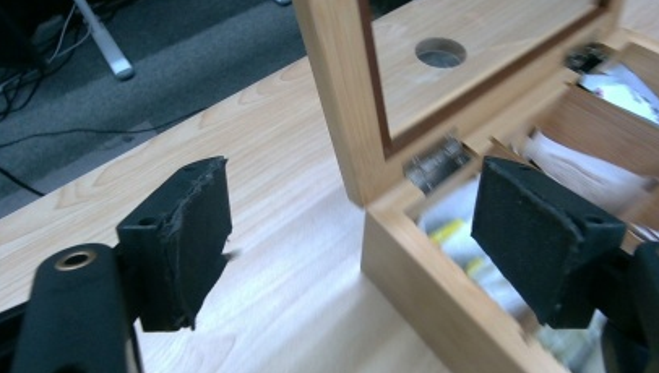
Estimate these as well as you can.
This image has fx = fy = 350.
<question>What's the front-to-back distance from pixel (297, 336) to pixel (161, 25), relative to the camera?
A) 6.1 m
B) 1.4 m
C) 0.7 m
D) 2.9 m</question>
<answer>B)</answer>
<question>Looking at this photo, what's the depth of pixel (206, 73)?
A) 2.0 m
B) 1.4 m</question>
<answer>B)</answer>
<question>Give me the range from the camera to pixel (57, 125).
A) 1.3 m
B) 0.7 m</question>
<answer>A)</answer>
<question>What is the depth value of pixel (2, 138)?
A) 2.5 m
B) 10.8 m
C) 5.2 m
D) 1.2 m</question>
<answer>D)</answer>
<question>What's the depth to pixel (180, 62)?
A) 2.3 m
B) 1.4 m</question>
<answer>B)</answer>
